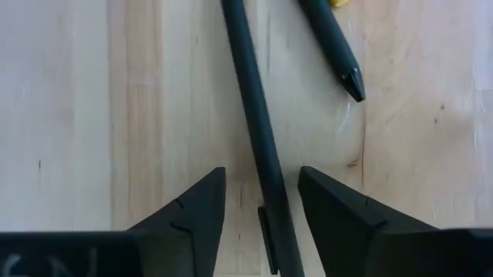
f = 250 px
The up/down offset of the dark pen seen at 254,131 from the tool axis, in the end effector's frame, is 2.3 centimeters up.
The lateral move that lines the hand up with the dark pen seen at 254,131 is 0.7 centimeters left.
